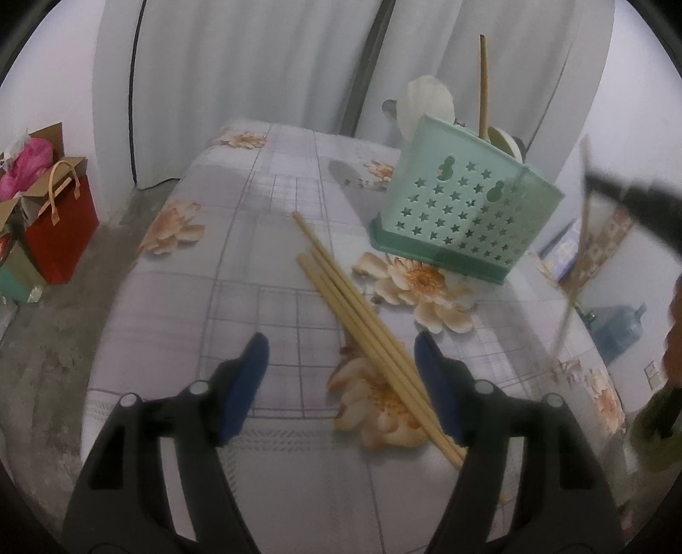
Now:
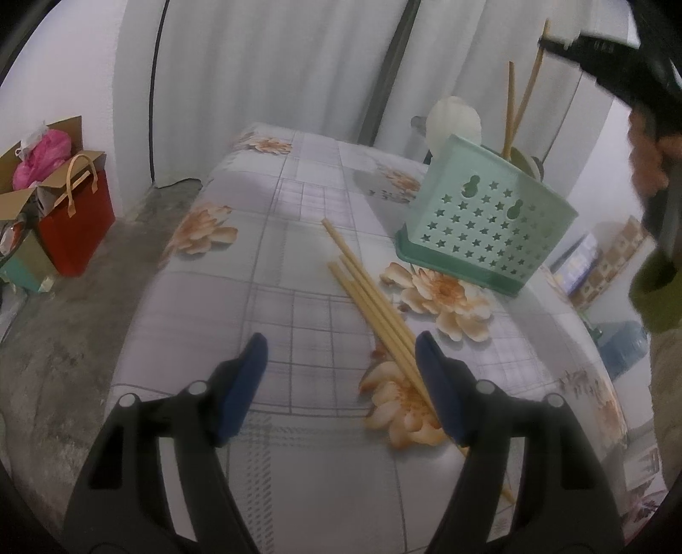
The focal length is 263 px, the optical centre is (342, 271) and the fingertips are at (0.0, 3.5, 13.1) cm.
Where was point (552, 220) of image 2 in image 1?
[536, 202]
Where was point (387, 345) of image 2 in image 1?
[358, 340]
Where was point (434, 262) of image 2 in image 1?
[411, 250]
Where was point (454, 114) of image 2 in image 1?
[427, 94]
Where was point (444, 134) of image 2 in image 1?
[416, 115]
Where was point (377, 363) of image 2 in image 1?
[347, 359]
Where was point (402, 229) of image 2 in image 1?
[377, 218]
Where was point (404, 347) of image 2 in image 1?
[377, 342]
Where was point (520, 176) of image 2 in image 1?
[499, 155]
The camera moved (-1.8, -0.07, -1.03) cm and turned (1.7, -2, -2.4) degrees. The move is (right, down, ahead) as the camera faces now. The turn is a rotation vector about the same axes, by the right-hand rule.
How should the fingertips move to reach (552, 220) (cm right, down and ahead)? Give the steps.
Same point in image 1: (536, 202)
Lens distortion: too large to triangulate
Estimated depth ≈ 21.6 cm
Right of the camera ≈ 23.0 cm
Down from the camera ≈ -5.6 cm
Offset = (right, down, depth) − fingertips = (23.0, -5.6, 21.6) − (0.0, 3.5, 13.1) = (23.0, -9.1, 8.5) cm
Between the fingers? no
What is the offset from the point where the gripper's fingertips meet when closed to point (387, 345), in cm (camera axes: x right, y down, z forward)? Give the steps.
Same point in image 1: (358, 340)
Lens distortion: small
Without the rotation = (358, 340) rotated by (-1.7, 2, 2.4) degrees = (364, 349)
Disparity in x = 364 − 387 = -23 px
Pixels from centre = 364 − 342 = 22 px
Depth = (focal length × move right − pixels from centre × move ahead) / disparity = (263 × (-1.8) − 22 × (-1.03)) / (-23) = (-473.4 − (-22.66)) / (-23) = -450.74 / (-23) = 19.6 cm
Right of the camera ≈ 3.5 cm
Down from the camera ≈ 5.7 cm
Offset = (right, down, depth) − fingertips = (3.5, 5.7, 19.6) − (0.0, 3.5, 13.1) = (3.5, 2.2, 6.5) cm
Between the fingers? no
